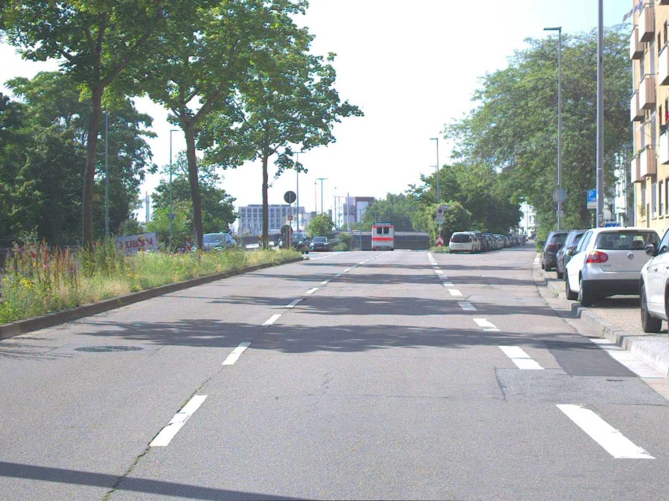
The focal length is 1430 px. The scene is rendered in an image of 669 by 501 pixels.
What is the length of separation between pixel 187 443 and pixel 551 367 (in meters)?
6.57

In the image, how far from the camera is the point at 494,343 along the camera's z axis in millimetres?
19060

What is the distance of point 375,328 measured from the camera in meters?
21.9

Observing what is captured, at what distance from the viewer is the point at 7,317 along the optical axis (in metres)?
19.8

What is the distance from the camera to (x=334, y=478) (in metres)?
8.82

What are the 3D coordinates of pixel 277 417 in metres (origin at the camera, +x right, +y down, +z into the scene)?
(-0.46, 1.35, 11.60)

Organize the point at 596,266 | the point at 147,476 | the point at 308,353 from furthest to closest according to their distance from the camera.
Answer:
the point at 596,266 → the point at 308,353 → the point at 147,476

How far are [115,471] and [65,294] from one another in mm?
14785

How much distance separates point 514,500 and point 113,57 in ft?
83.1

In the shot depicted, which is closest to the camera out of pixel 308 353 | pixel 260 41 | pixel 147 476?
pixel 147 476

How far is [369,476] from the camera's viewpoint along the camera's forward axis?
8.93 meters

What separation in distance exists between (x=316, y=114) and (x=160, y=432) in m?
51.2

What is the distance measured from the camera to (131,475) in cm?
887

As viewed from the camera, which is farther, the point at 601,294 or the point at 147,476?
the point at 601,294

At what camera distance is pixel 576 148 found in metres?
76.2

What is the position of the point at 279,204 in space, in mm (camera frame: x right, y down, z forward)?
(-2407, -2028, 63332)

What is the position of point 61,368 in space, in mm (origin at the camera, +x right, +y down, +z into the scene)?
(-2913, 1255, 15298)

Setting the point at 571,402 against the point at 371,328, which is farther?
the point at 371,328

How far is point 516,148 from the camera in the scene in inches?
3135

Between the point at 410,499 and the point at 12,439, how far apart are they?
340 cm

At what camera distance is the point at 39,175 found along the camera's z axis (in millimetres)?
78517

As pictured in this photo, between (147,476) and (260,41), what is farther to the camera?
(260,41)

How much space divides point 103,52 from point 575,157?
48042 mm
